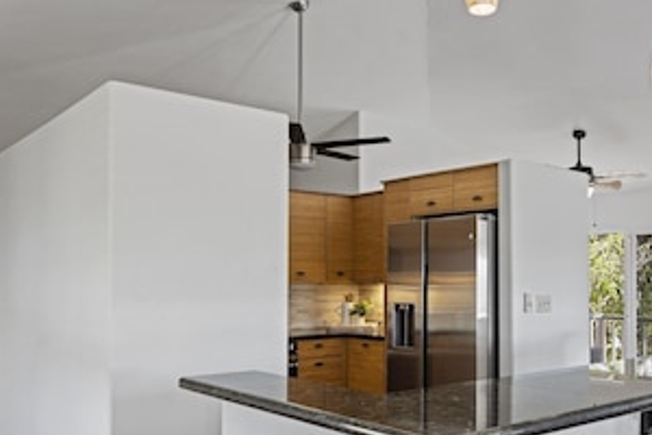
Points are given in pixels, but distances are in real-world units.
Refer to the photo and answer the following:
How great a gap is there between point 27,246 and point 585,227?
349 centimetres

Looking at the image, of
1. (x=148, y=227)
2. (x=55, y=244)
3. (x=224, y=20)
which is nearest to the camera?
(x=148, y=227)

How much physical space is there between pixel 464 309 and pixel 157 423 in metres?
2.28

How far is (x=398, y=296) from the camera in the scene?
5.18 m

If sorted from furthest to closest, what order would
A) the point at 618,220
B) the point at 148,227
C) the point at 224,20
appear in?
the point at 618,220 → the point at 224,20 → the point at 148,227

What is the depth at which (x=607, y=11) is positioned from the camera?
4.43 m

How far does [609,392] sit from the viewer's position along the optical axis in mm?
1809

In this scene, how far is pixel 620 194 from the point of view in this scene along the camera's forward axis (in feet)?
25.5

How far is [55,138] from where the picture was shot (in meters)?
3.56

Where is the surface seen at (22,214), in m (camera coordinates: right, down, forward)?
(-1.61, 0.00, 4.05)

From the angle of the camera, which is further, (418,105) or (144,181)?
(418,105)

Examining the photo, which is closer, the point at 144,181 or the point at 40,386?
the point at 144,181

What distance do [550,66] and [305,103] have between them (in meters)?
2.18

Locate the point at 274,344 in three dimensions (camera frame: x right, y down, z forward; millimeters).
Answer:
(-229, 599, 3276)

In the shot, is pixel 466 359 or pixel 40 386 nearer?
pixel 40 386

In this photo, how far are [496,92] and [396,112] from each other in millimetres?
1241

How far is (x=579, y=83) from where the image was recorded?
528cm

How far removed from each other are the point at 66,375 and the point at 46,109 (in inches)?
95.0

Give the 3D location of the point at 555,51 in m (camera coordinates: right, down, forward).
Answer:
(1.65, -1.18, 5.00)

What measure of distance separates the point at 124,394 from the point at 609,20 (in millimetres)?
3688

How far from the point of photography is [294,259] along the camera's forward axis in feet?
21.4

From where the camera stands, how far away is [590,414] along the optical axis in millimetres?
1579

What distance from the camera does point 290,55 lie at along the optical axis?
17.1 feet
